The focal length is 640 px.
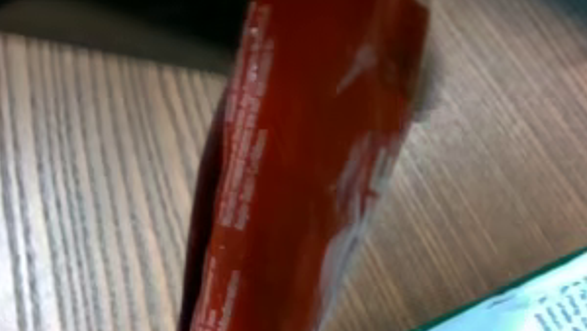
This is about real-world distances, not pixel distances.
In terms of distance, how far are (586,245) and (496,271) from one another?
2.9 centimetres

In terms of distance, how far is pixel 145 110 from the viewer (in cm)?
26.7

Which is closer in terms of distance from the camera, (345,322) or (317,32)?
(317,32)

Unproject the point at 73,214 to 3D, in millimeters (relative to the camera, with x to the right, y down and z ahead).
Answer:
(-92, 20, 254)

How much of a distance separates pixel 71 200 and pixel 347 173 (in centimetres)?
21.5

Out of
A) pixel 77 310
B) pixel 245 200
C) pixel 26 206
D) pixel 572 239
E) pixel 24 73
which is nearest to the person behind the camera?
pixel 245 200

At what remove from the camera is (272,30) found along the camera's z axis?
6.2 centimetres

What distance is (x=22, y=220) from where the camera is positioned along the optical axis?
258 millimetres

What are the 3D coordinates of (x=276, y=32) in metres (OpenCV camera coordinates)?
(-0.002, -0.013, 0.062)

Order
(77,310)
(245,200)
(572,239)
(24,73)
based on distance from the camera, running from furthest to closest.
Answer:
(24,73) → (77,310) → (572,239) → (245,200)

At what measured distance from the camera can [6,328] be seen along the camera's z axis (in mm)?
241

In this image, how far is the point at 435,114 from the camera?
0.794 ft

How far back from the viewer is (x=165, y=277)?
0.238m

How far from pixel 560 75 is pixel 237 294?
208mm

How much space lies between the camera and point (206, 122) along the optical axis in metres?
0.260

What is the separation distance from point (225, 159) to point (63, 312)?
0.204m

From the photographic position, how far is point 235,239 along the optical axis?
0.062 m

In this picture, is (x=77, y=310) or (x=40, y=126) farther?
(x=40, y=126)

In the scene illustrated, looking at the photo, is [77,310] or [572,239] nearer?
[572,239]

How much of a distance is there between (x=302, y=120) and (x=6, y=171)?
0.797 ft

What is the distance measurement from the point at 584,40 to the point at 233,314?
0.219m

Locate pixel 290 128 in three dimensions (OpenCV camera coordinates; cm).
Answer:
(-0.1, -0.4, 6.2)

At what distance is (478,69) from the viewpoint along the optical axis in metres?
0.246
